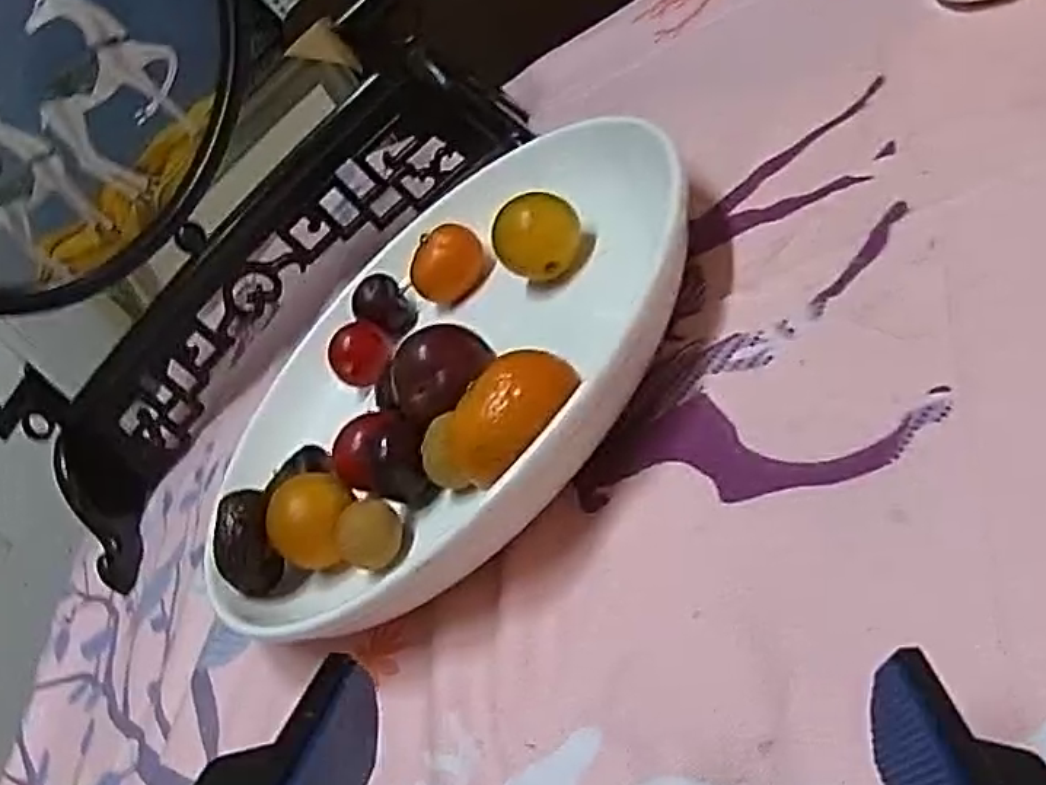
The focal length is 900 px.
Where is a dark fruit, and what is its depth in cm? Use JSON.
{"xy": [436, 363], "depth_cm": 30.7}
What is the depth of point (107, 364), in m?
0.514
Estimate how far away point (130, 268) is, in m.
0.476
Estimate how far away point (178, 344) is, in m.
0.520
